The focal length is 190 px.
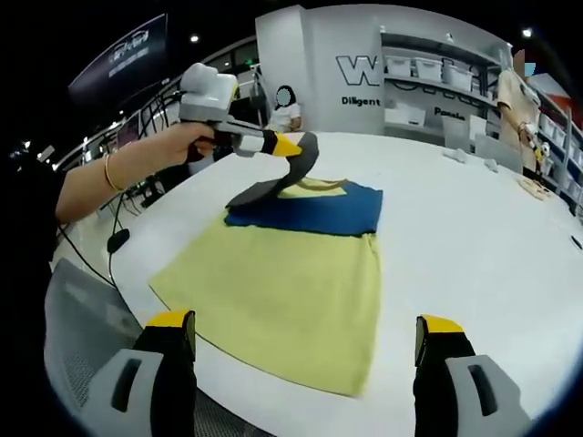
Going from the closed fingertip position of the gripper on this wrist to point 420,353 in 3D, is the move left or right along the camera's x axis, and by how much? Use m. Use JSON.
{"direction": "right", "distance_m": 0.048}

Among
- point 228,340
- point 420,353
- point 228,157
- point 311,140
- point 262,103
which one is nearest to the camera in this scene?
point 420,353

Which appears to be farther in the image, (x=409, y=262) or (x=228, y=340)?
(x=409, y=262)

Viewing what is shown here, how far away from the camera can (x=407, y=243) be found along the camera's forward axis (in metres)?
0.29

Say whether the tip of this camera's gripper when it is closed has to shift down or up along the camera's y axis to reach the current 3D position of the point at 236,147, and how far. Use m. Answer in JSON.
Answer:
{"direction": "up", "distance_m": 0.159}

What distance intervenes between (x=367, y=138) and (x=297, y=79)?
183.6 centimetres

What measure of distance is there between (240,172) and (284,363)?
601 millimetres

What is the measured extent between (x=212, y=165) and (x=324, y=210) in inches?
26.00

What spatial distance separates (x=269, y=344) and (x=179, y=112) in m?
0.30

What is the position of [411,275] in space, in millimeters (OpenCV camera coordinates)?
(155, 67, 236)

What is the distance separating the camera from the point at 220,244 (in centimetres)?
32.9

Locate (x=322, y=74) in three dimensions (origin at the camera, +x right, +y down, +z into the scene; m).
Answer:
(0.274, -2.125, 2.014)

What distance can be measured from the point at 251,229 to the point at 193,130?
0.694 feet

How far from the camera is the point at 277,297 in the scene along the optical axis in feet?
0.78

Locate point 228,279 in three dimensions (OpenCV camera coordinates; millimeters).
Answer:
(-110, 77, 265)

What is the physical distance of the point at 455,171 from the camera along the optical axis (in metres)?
0.52

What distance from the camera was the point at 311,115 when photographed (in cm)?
237.0

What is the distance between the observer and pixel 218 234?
0.35 m

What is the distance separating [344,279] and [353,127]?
2.66m

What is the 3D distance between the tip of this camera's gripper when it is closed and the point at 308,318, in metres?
0.10

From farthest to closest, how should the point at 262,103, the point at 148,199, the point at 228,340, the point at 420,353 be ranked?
1. the point at 148,199
2. the point at 262,103
3. the point at 228,340
4. the point at 420,353

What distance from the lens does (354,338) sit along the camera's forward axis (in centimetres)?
18.2

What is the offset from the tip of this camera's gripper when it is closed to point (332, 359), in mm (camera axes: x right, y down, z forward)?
(20, 82, 39)

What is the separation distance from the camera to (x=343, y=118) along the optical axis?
7.646ft

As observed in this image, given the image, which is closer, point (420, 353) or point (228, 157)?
point (420, 353)

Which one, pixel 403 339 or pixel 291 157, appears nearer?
pixel 403 339

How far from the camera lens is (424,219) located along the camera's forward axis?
1.076ft
